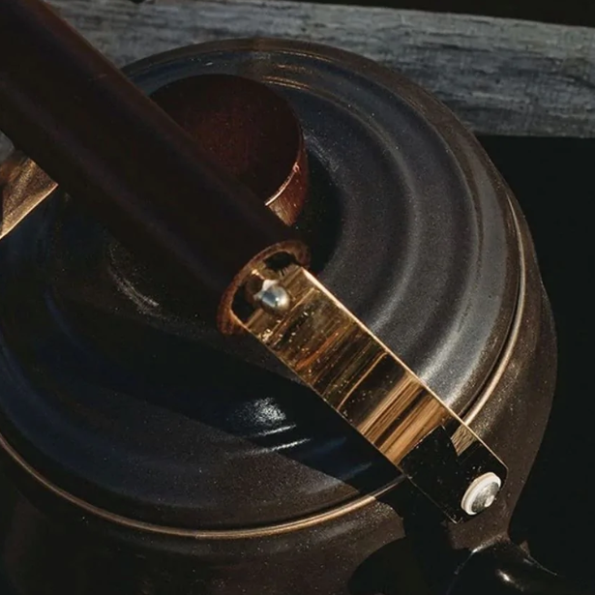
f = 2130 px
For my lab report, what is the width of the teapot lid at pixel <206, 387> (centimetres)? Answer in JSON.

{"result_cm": 15.0}

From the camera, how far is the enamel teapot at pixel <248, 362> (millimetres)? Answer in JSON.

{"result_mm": 559}

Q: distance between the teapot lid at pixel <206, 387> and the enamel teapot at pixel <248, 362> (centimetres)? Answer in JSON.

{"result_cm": 1.3}

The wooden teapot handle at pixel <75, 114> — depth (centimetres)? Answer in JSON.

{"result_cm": 50.5}

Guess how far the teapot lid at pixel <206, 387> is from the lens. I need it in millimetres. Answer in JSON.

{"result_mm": 560}

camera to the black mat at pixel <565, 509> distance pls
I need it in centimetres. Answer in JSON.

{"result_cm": 66.7}

